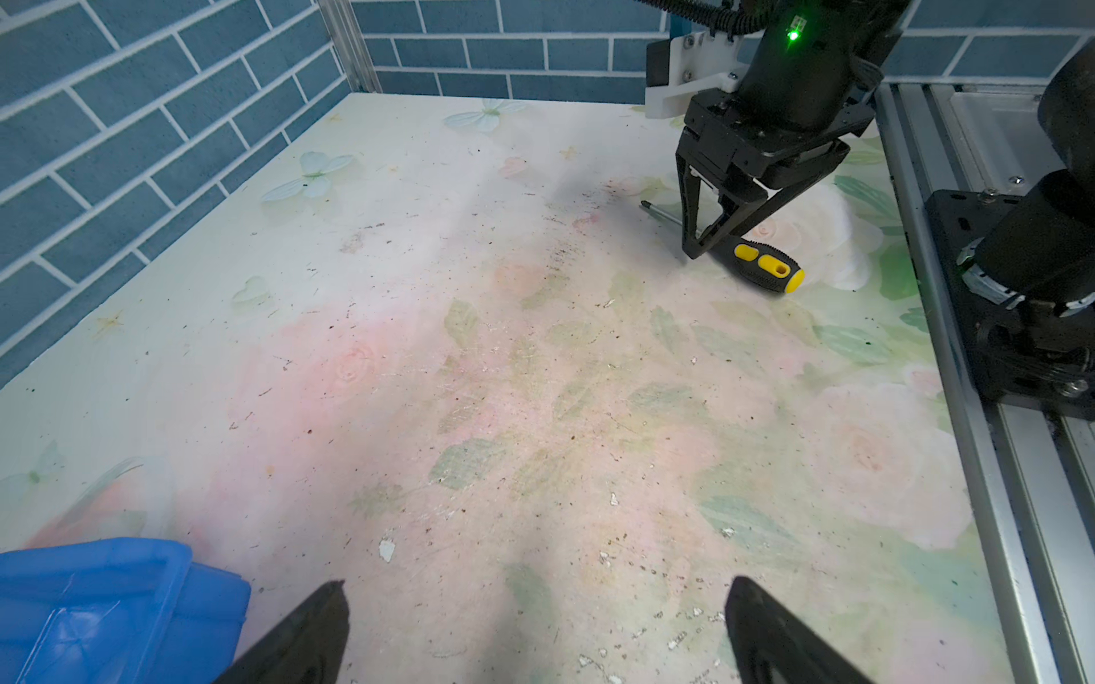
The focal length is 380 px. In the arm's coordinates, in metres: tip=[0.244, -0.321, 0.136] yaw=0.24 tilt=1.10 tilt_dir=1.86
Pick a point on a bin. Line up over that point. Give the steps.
Bin: at (88, 598)
Going straight down, the gripper lands at: (558, 627)
Offset right in the image: about -0.263 m
Offset up in the image: about 0.016 m
Image right, in the arm's axes = (cos(yaw), sin(yaw)) = (cos(0.24), sin(0.24)) = (0.971, 0.238)
Image up, in the arm's axes = (-sin(yaw), cos(yaw)) = (-0.238, 0.971)
Move = offset right * image right + offset up * image up = -0.263 * (0.971, 0.238) + 0.016 * (-0.238, 0.971) = (-0.259, -0.047) m
New position = tip + move = (0.244, -0.321) + (-0.259, -0.047) = (-0.015, -0.368) m
Length of the move = sqrt((-0.259)^2 + (-0.047)^2) = 0.263 m
Already lined up (within 0.02 m)? 0.263 >= 0.02, so no
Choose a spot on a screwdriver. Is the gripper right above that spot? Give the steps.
Screwdriver: at (765, 267)
Going straight down, the gripper lands at: (558, 627)
Offset right in the image: about 0.168 m
Offset up in the image: about 0.211 m
Image right, in the arm's axes = (cos(yaw), sin(yaw)) = (cos(0.24), sin(0.24)) = (0.971, 0.238)
Image up, in the arm's axes = (-sin(yaw), cos(yaw)) = (-0.238, 0.971)
Move = offset right * image right + offset up * image up = 0.168 * (0.971, 0.238) + 0.211 * (-0.238, 0.971) = (0.113, 0.245) m
New position = tip + move = (0.244, -0.321) + (0.113, 0.245) = (0.357, -0.076) m
Length of the move = sqrt(0.113^2 + 0.245^2) = 0.270 m
Lined up (within 0.02 m)? 0.270 >= 0.02, so no
